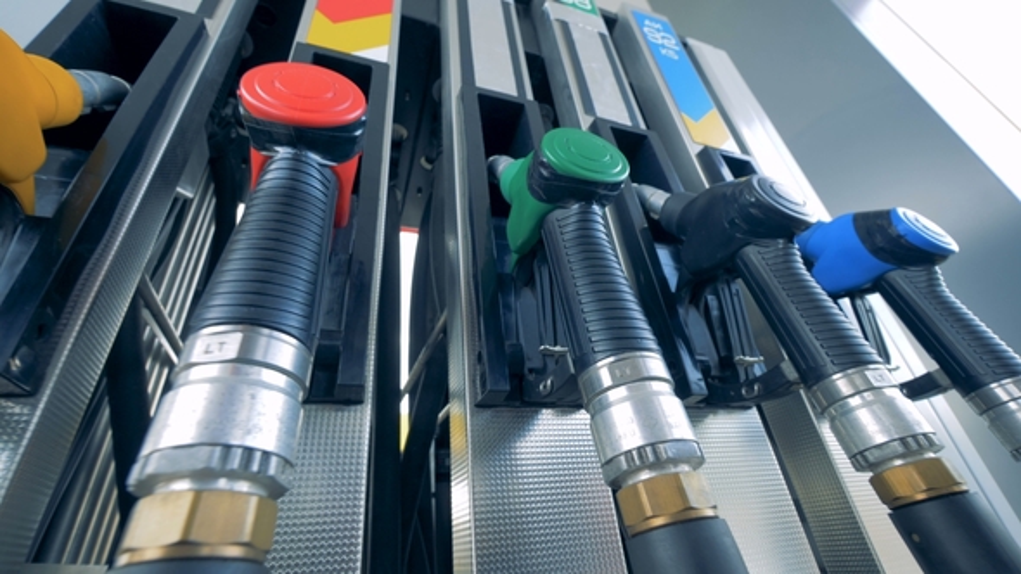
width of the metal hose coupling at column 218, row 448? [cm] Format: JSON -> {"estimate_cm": 5.2}
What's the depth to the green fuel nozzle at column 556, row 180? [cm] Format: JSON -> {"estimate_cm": 34.5}
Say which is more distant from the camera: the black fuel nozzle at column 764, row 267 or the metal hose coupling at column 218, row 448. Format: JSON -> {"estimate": "black fuel nozzle"}
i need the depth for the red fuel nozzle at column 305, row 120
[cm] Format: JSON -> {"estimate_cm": 30.8}
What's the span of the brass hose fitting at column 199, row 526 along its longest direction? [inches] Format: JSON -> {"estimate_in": 2.0}
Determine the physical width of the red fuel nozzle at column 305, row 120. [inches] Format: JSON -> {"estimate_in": 3.2}
